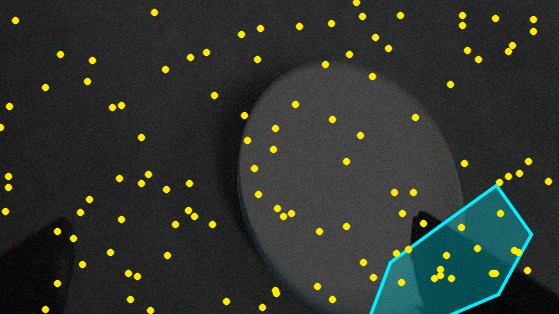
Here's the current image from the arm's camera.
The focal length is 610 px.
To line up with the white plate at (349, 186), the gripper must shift right.
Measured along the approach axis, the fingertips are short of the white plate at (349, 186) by 35.4 cm.
